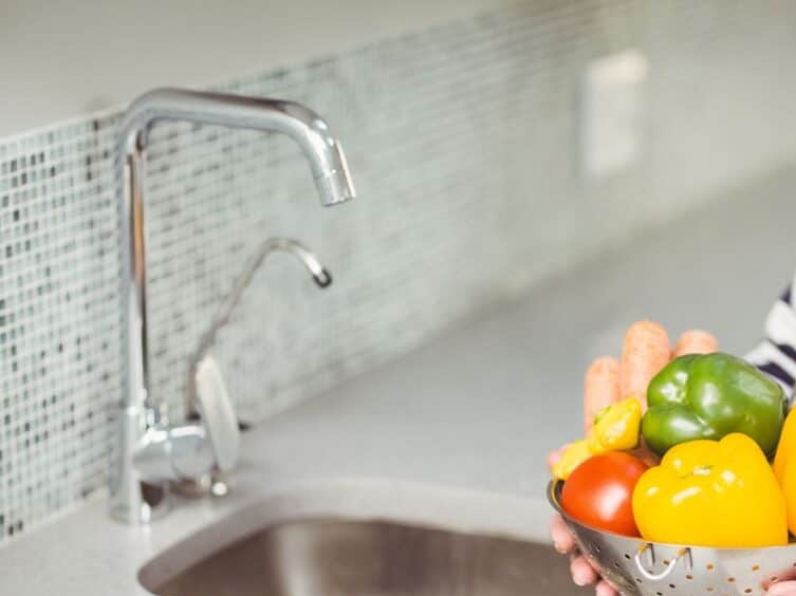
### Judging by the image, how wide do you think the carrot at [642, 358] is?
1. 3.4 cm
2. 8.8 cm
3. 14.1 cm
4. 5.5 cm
1

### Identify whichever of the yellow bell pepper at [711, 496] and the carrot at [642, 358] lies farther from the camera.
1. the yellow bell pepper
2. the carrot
2

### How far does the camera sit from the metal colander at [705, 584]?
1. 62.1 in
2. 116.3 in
1

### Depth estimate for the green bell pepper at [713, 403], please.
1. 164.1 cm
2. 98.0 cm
1

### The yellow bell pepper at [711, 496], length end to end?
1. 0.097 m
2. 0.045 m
1

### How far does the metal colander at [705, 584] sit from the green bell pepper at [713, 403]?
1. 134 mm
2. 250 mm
1

